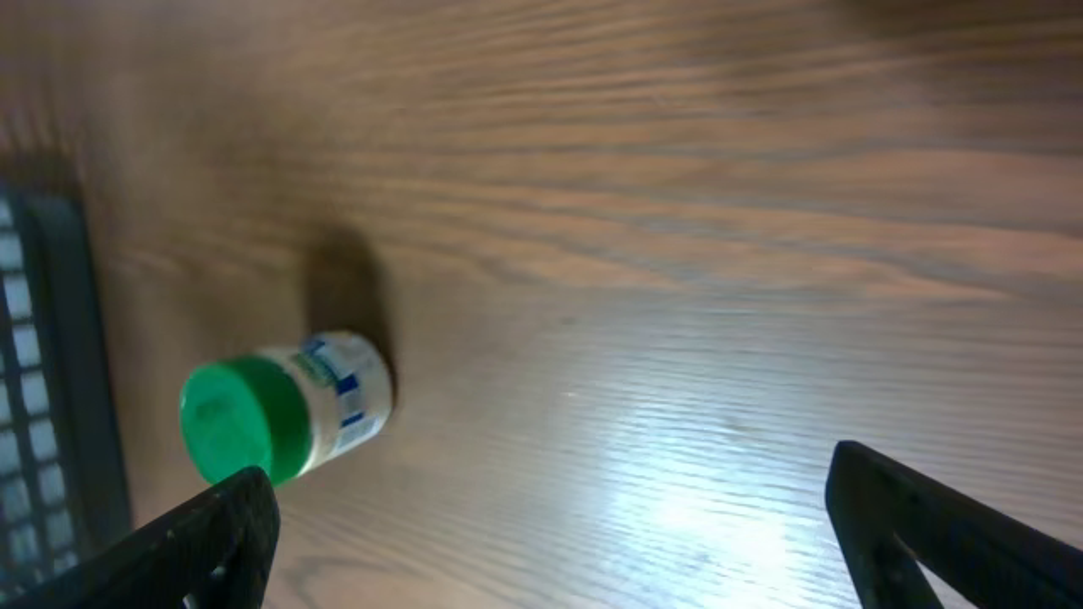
Q: Determine whether the round container is wider than 4.6 cm.
A: yep
Q: Depth to the round container, please. Measure in cm.
A: 24.7
Q: Distance, the round container near (283, 405) to the green cap near (246, 430), in cm?
A: 1.9
Q: Camera-to-green cap range, in cm?
A: 24.4
